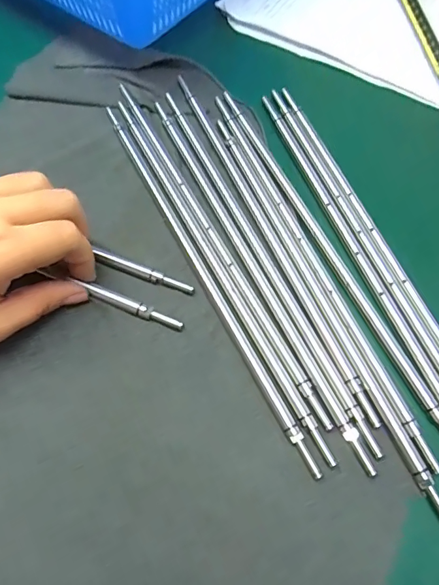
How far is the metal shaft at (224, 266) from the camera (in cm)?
26.4
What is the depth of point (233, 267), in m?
0.27
